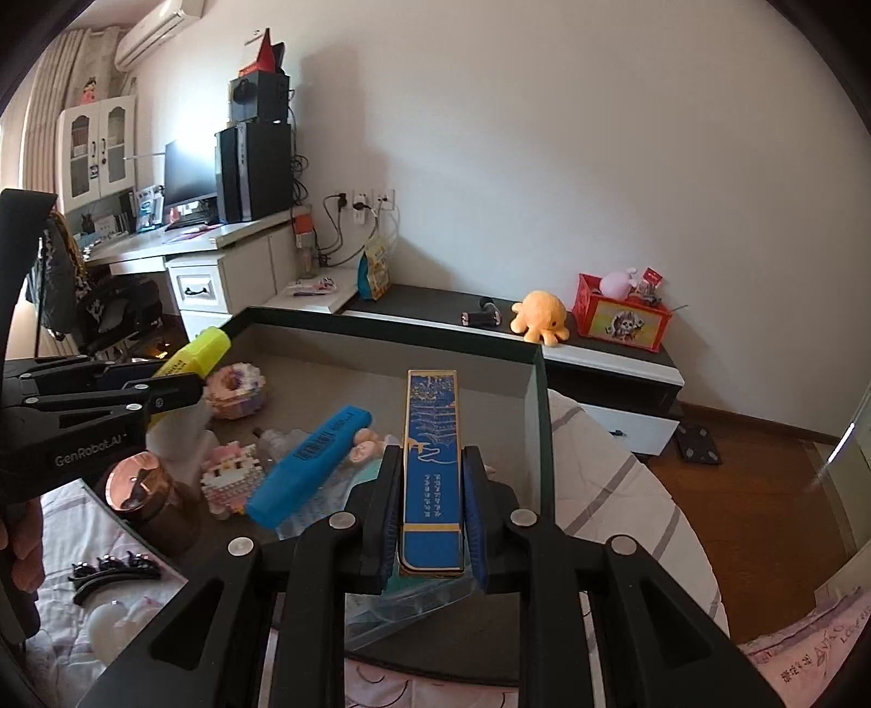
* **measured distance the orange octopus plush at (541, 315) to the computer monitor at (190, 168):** 163.3 cm
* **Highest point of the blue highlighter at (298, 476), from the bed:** 4.6 cm
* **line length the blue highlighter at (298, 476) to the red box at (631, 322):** 113.7 cm
